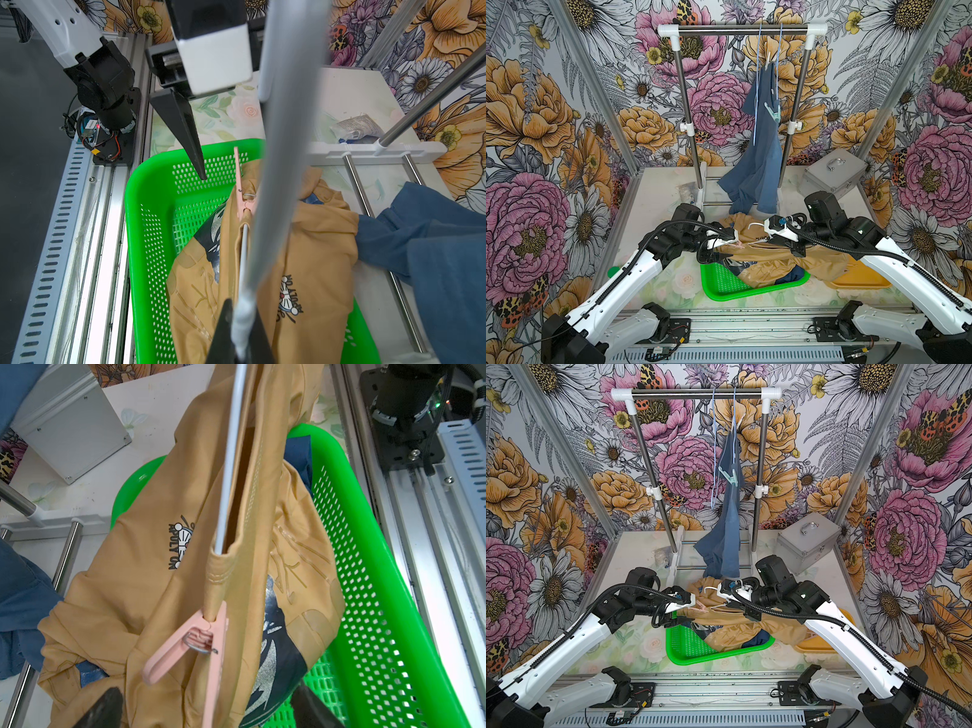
The fingertips would draw even with the tan t-shirt near (134, 599) after a forward move of 12 centimetres.
Aligning the TCP with the green basket near (397, 636) requires a shift to the right.
Measured against the claw, the tan t-shirt near (134, 599) lies left.
The image puts the pale pink clothespin near (197, 644) at a depth of 13 centimetres.
To be level with the green basket near (397, 636), the gripper must still advance 8 centimetres.
